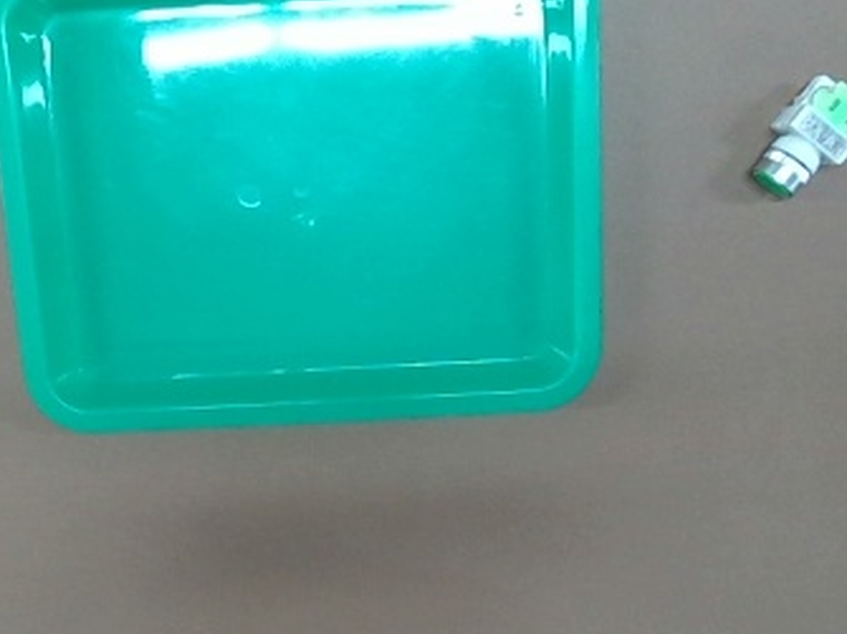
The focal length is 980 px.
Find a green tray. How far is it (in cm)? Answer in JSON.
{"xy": [302, 165], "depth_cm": 56.7}
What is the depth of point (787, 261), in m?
0.570
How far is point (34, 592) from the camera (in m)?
0.628
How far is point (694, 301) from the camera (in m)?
0.576
